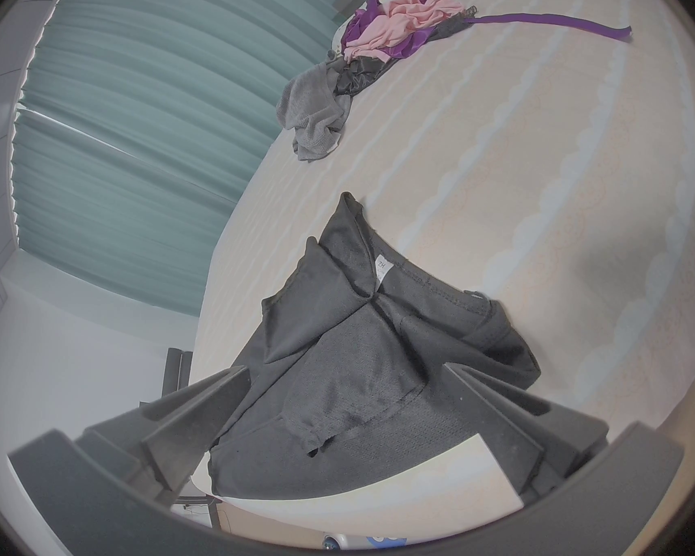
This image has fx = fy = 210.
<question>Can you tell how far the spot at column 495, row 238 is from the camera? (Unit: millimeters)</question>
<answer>116</answer>
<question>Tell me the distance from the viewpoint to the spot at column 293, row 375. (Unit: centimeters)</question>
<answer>21.4</answer>
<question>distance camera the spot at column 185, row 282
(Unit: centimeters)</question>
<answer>186.7</answer>
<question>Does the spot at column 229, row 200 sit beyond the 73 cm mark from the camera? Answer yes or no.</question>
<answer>yes</answer>
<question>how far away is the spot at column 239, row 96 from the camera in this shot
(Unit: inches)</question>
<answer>38.8</answer>
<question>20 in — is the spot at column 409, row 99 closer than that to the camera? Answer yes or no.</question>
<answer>yes</answer>
